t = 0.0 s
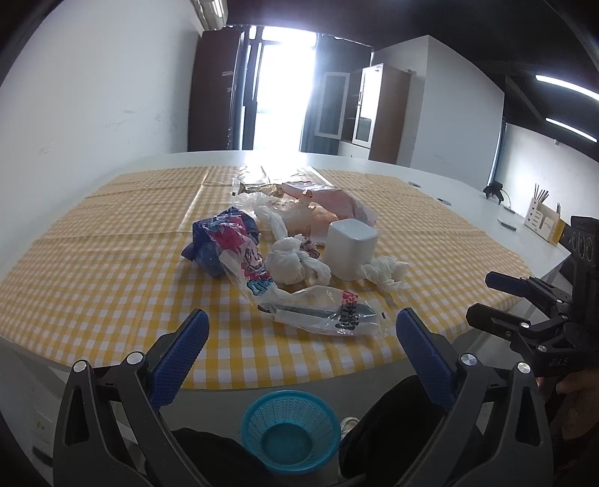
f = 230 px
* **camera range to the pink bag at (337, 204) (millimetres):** 342
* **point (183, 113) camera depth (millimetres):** 1750
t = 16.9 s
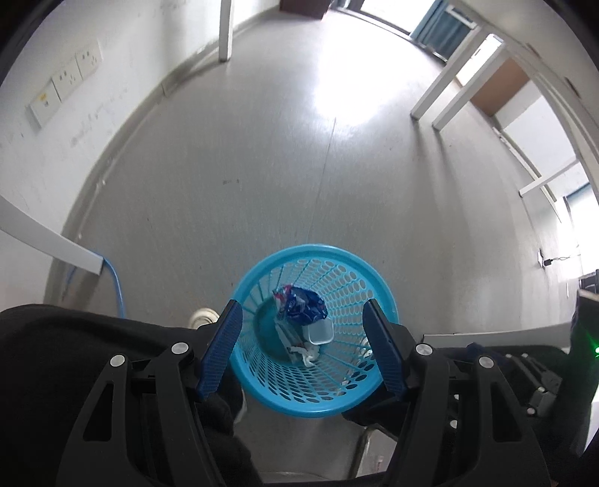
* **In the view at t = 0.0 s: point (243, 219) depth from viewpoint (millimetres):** 260
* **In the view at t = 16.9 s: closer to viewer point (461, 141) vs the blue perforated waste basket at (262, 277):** blue perforated waste basket at (262, 277)
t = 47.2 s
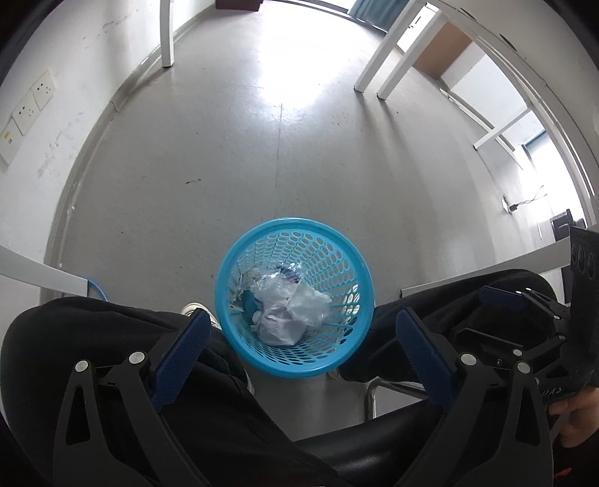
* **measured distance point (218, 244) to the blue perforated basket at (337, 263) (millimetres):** 321
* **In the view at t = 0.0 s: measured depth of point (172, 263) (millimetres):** 272
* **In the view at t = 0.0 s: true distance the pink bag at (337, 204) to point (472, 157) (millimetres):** 3206
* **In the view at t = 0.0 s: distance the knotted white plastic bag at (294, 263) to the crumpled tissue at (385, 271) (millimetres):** 118
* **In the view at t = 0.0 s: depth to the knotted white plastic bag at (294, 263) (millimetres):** 241
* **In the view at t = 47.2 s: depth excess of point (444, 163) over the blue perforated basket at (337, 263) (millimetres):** 597
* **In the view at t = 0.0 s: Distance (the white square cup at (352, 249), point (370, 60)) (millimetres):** 3914
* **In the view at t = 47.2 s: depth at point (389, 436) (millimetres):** 180
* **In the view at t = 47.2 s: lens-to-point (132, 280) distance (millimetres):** 473
